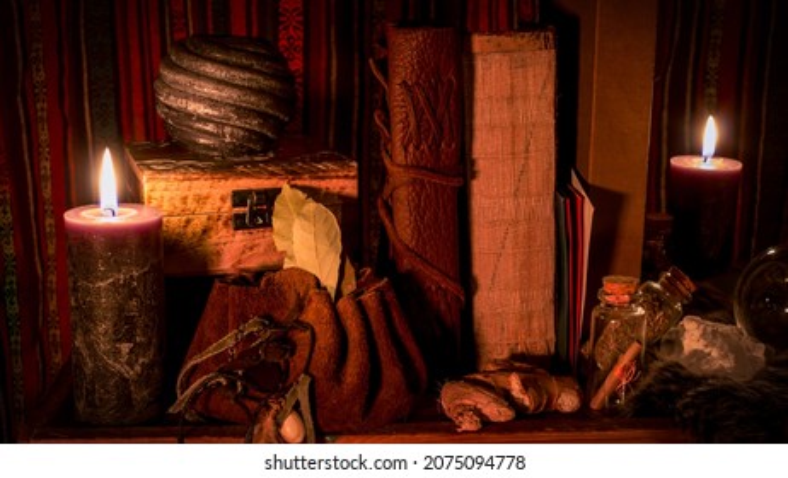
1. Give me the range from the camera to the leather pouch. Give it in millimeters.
It's about 896 mm away.
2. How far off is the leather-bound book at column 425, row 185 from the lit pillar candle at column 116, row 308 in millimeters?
I'd say 220 mm.
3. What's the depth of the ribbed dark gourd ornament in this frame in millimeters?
959 mm or so.
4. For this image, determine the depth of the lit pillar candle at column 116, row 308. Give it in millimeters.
I'd estimate 881 mm.
